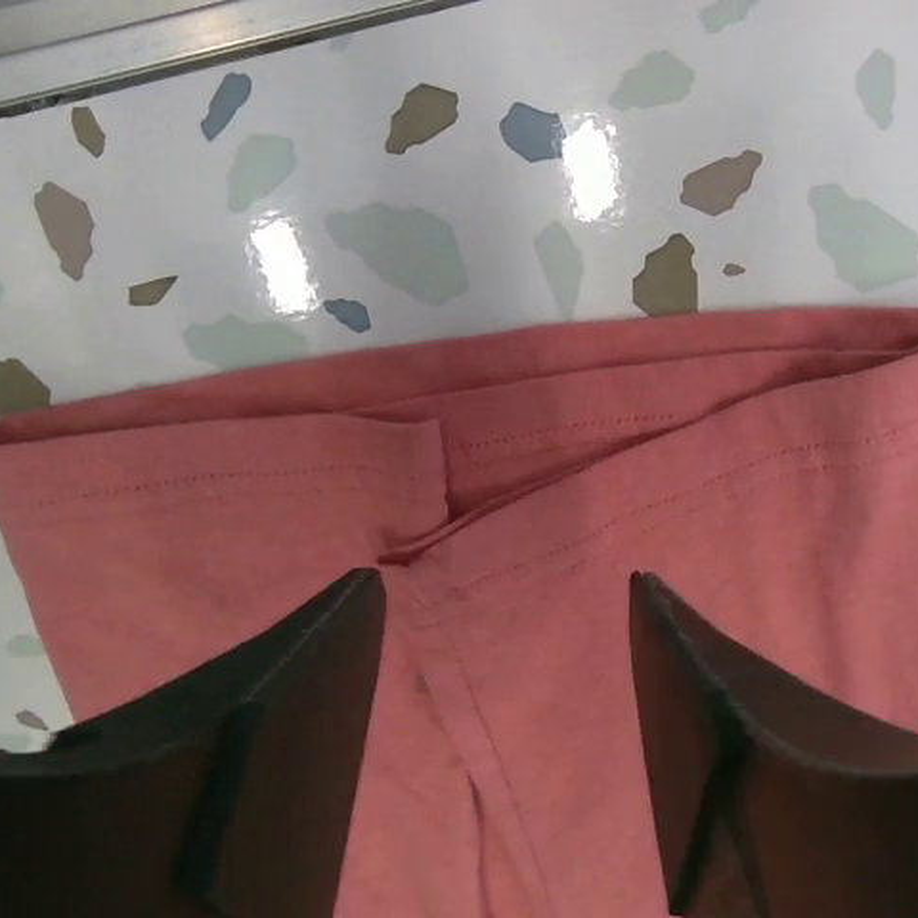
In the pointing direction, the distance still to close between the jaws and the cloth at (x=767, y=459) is 0.049 metres.
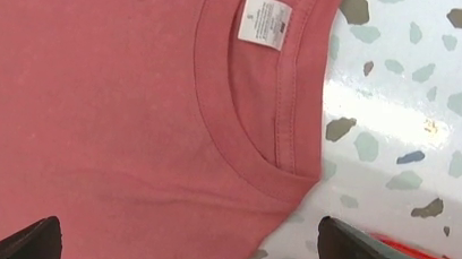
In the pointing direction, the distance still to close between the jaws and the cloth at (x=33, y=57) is 0.162 metres.
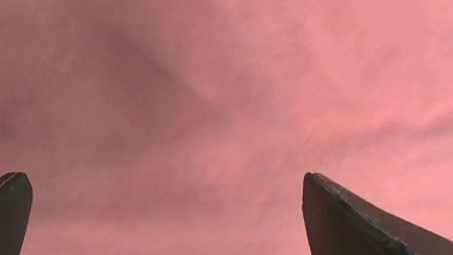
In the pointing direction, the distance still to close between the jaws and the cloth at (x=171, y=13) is 0.062 metres.
